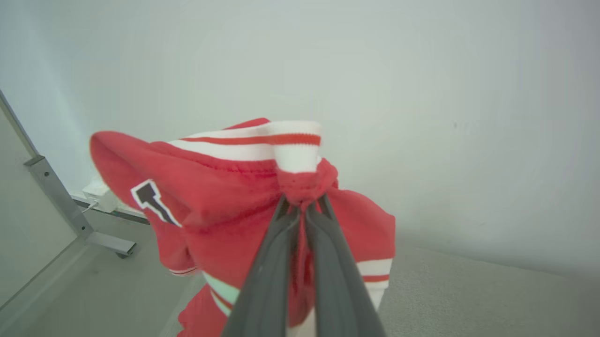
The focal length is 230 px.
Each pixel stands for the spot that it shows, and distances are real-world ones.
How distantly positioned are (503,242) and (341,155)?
1.767 feet

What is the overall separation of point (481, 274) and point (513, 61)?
1.425 feet

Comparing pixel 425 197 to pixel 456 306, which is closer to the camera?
pixel 456 306

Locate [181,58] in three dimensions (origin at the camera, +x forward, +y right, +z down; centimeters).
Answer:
(45.1, -24.4, -24.6)

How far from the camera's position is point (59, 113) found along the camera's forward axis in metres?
0.55

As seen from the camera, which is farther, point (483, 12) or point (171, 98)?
point (171, 98)

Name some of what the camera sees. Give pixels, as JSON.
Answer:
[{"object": "white ribbed band", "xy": [290, 159]}, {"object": "garment", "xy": [220, 206]}]

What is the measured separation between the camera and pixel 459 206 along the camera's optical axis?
1.841ft

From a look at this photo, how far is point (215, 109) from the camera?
500mm

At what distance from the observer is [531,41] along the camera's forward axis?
37.1 centimetres

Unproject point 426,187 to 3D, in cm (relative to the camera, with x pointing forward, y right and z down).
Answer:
(54.4, 31.0, 2.4)

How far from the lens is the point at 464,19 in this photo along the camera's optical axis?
1.207 ft

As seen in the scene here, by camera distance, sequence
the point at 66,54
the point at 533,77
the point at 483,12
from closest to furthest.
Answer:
the point at 483,12, the point at 533,77, the point at 66,54

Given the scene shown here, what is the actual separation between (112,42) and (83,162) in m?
0.38

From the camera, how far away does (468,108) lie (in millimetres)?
443

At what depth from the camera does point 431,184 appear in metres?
0.54

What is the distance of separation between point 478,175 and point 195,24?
68.9 cm

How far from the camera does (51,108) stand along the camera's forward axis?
0.54m
